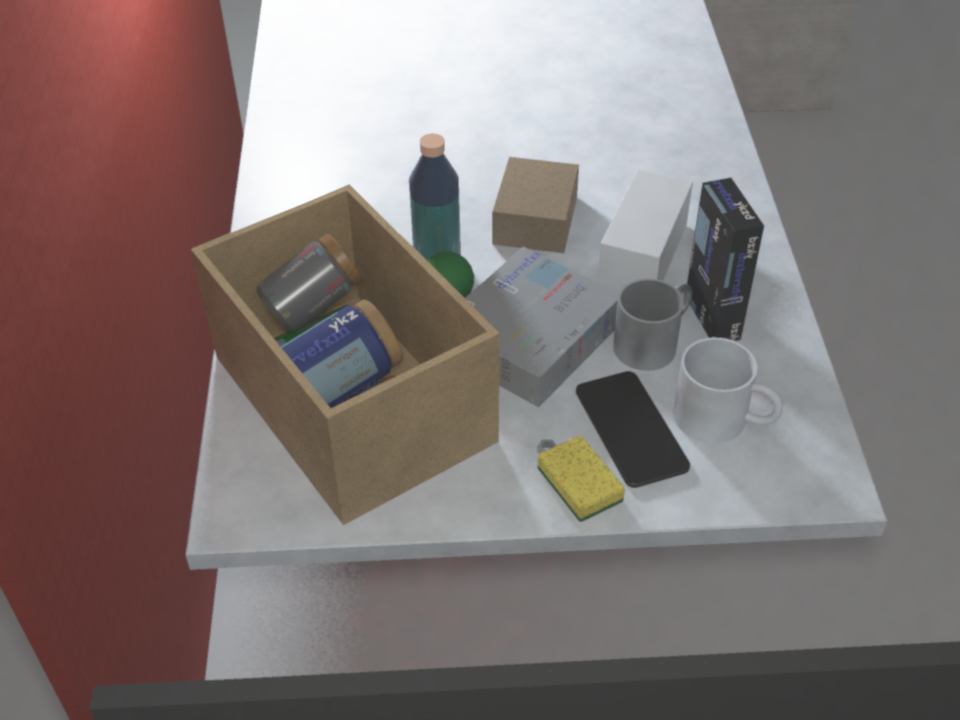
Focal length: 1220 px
Tell me how far into the scene the bottle seen at (x=434, y=200) sits, measured from the camera. (Unit: m)
=> 1.46 m
camera to the mug seen at (x=649, y=337) distance pls
(Unit: m)
=> 1.39 m
I want to know how far the mug seen at (x=649, y=337) is from the box seen at (x=644, y=230). (Unit: m)
=> 0.17 m
What's the front-to-back distance from the spot at pixel (x=413, y=232) to the spot at pixel (x=736, y=81), relative to the camera? (Unit: m)
=> 1.77 m
Tell me the distance from the camera to the box seen at (x=644, y=230). (Unit: m)
=> 1.49 m
which one closer to camera, the spot at pixel (x=626, y=402) or the spot at pixel (x=206, y=361)?
=> the spot at pixel (x=626, y=402)
